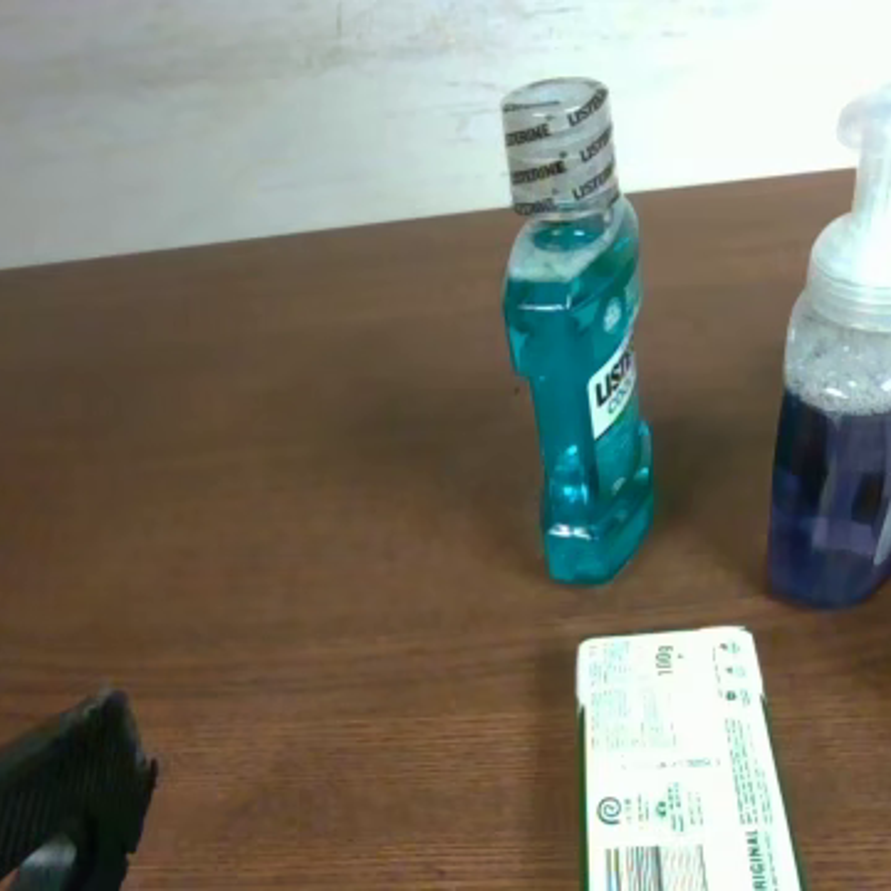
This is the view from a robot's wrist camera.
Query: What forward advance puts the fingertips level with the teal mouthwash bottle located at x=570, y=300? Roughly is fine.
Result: Around 16 centimetres forward.
